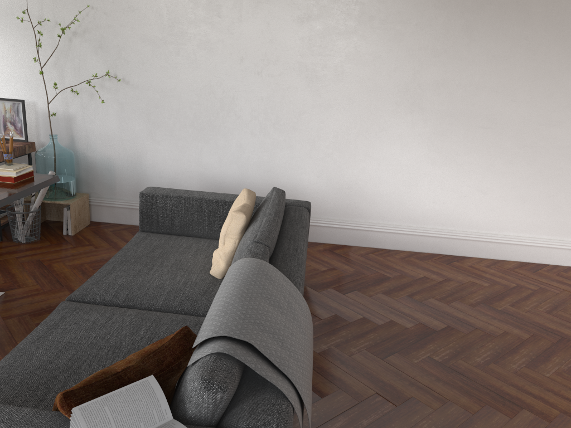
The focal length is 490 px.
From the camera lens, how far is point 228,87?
4.34m

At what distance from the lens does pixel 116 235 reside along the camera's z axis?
447cm

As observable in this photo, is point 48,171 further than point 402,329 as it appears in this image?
Yes

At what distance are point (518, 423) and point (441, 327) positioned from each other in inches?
36.3

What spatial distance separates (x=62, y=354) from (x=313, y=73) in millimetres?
3094

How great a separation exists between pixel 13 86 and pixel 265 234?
3.33 meters

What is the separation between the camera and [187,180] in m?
4.63

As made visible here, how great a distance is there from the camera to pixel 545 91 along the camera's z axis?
4162 millimetres

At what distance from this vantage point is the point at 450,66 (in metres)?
4.15

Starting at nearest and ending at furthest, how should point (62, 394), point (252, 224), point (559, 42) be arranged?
point (62, 394) → point (252, 224) → point (559, 42)

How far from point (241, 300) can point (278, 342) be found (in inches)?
7.9

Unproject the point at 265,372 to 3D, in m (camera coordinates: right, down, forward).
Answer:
(-0.06, 0.45, 1.50)

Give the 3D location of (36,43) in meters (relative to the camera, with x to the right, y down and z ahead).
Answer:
(-2.06, -1.50, 4.08)

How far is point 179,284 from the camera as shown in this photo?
276cm

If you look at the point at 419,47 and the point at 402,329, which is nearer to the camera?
the point at 402,329

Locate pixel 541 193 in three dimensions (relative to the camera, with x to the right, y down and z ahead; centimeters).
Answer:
(230, -28, 443)

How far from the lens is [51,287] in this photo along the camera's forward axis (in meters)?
3.43

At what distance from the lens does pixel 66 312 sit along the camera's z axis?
239 cm

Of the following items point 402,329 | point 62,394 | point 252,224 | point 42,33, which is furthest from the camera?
point 42,33

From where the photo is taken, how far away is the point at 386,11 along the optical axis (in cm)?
406

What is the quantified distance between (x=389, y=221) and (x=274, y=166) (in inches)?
46.8

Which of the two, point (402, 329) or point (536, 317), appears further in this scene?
point (536, 317)

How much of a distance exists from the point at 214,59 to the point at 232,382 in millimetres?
3462
